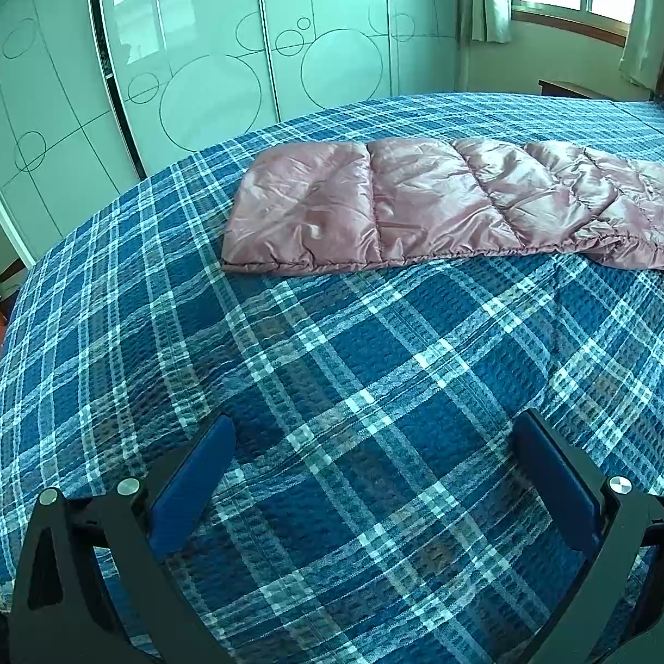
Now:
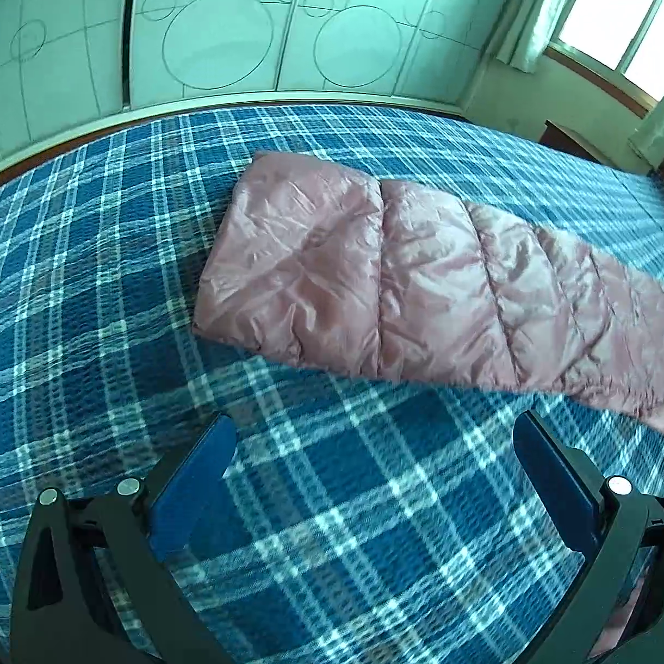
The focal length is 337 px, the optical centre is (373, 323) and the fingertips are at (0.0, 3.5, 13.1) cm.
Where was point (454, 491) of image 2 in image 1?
[486, 359]
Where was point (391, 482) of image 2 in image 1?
[418, 356]
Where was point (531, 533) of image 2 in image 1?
[581, 397]
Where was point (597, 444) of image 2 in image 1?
[641, 304]
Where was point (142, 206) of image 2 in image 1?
[176, 218]
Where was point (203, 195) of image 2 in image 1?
[224, 197]
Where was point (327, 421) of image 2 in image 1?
[348, 316]
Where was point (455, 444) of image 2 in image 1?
[476, 314]
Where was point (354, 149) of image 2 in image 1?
[345, 134]
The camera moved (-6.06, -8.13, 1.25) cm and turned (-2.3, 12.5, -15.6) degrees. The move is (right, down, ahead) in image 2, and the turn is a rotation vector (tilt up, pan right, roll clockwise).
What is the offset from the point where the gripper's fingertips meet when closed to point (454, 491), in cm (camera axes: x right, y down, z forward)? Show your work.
Match in image 1: (486, 359)
Lens distortion: too large to triangulate
Estimated depth ≈ 14.4 cm
Right of the camera ≈ 3.9 cm
Down from the camera ≈ 8.1 cm
From the fingertips = (right, down, depth) - fingertips = (3.9, 8.1, 14.4) - (0.0, 3.5, 13.1) = (3.9, 4.6, 1.3) cm
Between the fingers? no
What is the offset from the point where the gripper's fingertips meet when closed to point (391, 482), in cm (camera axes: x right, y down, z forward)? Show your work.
Match in image 1: (418, 356)
Lens distortion: too large to triangulate
Estimated depth ≈ 14.0 cm
Right of the camera ≈ 0.8 cm
Down from the camera ≈ 7.2 cm
From the fingertips = (right, down, depth) - fingertips = (0.8, 7.2, 14.0) - (0.0, 3.5, 13.1) = (0.8, 3.7, 0.9) cm
Between the fingers? no
